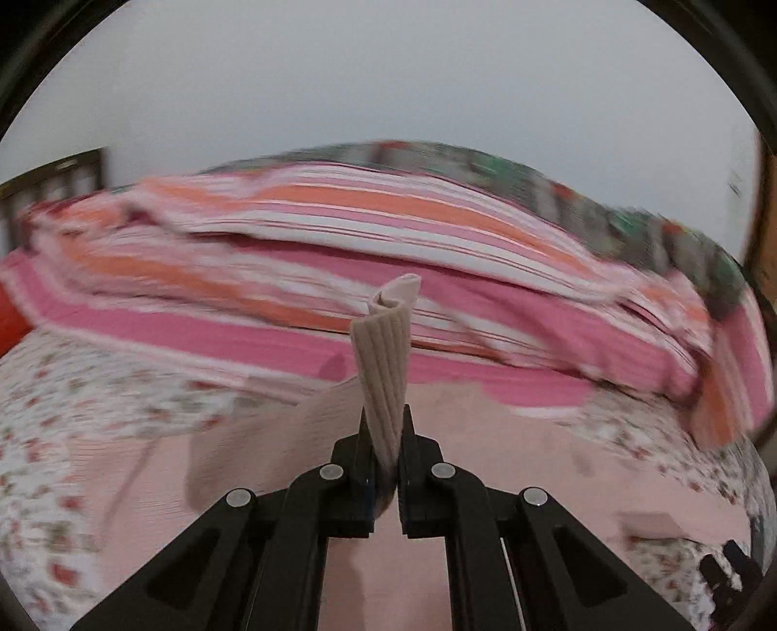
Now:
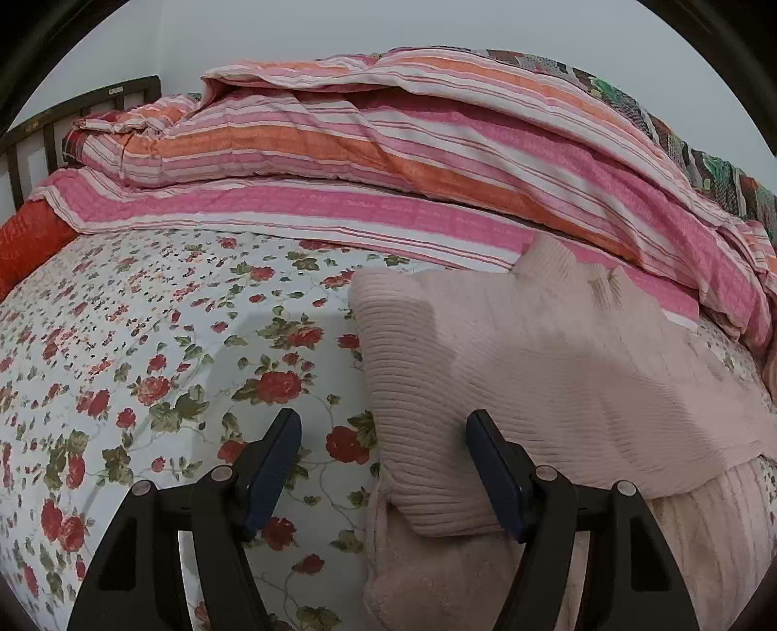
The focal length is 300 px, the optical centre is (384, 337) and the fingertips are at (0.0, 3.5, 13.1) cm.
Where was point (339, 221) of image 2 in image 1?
[215, 360]
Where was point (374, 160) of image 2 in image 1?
[240, 300]
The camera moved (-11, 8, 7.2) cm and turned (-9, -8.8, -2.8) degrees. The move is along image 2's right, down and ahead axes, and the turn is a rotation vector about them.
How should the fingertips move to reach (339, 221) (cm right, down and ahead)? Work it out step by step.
Match in image 1: (215, 360)
Lens distortion: too large to triangulate
Depth by eye ≈ 27.4 cm
Right of the camera ≈ -4.4 cm
Down from the camera ≈ -11.3 cm
Offset = (right, down, depth) - fingertips = (-4.4, -11.3, 27.4) - (0.0, 3.5, 13.1) = (-4.4, -14.8, 14.3) cm
Between the fingers? no
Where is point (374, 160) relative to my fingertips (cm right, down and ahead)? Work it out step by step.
Match in image 1: (240, 300)
Lens distortion: too large to triangulate
Depth by eye ≈ 28.0 cm
Right of the camera ≈ -1.0 cm
Down from the camera ≈ -18.9 cm
Offset = (right, down, depth) - fingertips = (-1.0, -18.9, 28.0) - (0.0, 3.5, 13.1) = (-1.0, -22.4, 14.9) cm
Between the fingers? no
